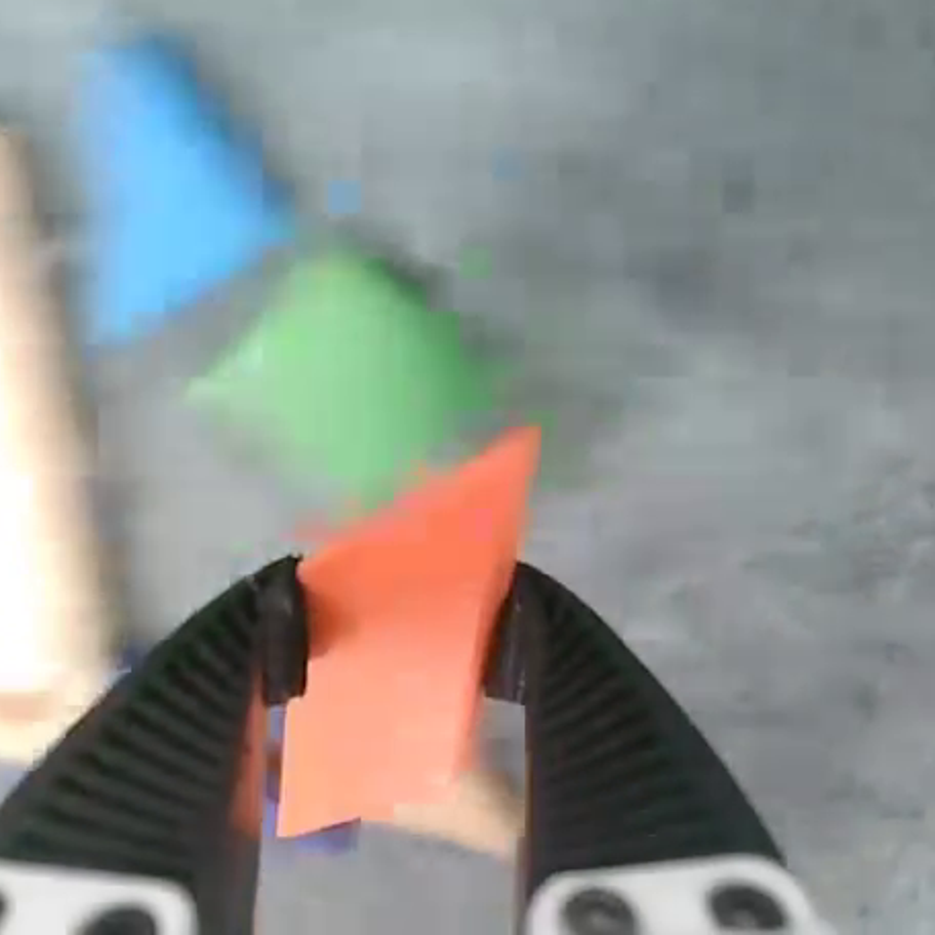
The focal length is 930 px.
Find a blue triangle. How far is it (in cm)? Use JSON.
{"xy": [171, 187], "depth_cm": 14.2}
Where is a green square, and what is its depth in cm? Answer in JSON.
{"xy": [343, 374], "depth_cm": 15.7}
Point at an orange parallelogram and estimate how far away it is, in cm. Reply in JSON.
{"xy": [409, 546], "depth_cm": 11.8}
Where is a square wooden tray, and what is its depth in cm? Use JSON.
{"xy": [50, 503], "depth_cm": 16.8}
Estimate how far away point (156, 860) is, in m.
0.077
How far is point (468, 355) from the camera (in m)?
0.154
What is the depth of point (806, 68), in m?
0.135
